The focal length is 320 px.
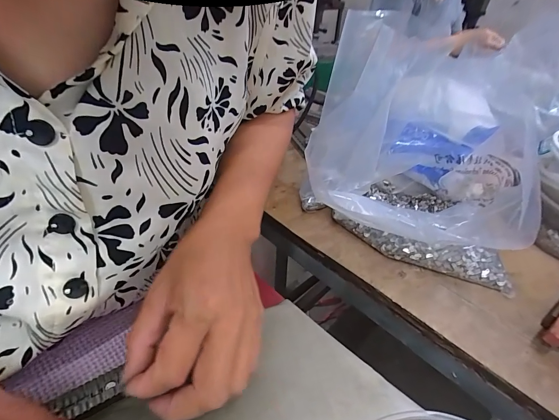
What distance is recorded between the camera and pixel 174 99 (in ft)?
0.580

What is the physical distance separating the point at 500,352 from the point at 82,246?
30.5 cm

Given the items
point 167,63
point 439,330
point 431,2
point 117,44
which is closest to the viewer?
point 117,44

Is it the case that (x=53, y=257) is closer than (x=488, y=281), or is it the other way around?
(x=53, y=257)

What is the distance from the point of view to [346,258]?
0.304 metres

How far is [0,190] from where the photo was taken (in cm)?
16.0

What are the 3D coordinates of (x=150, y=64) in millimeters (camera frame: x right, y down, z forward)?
(-65, -74, 161)

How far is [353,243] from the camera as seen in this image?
323 mm

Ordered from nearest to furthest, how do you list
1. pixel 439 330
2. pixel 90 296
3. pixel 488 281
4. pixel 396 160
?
pixel 90 296
pixel 439 330
pixel 488 281
pixel 396 160

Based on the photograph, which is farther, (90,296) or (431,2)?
(431,2)

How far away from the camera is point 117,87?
0.526 ft

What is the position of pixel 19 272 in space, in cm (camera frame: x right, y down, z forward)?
(-14.4, 3.4, 17.8)

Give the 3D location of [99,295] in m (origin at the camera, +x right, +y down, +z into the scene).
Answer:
(-0.112, 0.053, 0.199)

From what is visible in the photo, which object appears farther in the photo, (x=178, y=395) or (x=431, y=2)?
(x=431, y=2)

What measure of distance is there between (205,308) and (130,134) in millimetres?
102

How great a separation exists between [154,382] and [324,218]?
228 mm

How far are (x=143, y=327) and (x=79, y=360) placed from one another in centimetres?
7.6

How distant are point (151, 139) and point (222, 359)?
12.8 centimetres

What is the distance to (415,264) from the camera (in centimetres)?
30.5

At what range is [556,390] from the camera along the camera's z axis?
0.223 meters

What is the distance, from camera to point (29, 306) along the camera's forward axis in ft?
0.582

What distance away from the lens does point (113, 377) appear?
0.700ft
